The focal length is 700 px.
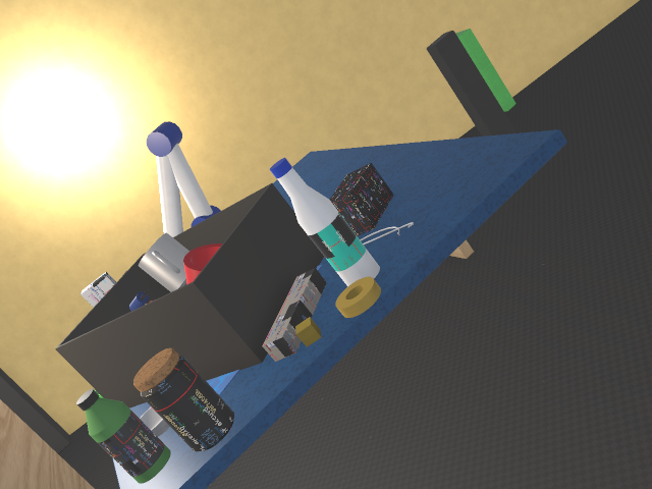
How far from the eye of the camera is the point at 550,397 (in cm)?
168.2

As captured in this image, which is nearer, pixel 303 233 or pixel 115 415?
pixel 115 415

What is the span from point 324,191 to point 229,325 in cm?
67.8

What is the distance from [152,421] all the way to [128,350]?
5.10 inches

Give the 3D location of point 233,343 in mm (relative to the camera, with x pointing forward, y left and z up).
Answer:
(1102, 145, -156)

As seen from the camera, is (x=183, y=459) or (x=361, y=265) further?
(x=361, y=265)

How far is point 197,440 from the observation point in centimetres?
96.7

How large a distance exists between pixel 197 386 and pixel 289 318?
0.622 ft

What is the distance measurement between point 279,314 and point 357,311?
15.6cm

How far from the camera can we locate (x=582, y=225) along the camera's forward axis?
2.215 m

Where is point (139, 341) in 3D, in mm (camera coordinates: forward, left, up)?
(1184, 315, -164)

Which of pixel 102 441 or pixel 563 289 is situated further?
pixel 563 289

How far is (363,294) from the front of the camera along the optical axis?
102.6 cm

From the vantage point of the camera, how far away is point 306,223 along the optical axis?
1.062m

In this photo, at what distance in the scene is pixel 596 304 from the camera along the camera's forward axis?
6.098 feet

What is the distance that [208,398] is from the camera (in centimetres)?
96.9

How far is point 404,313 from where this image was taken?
97.47 inches
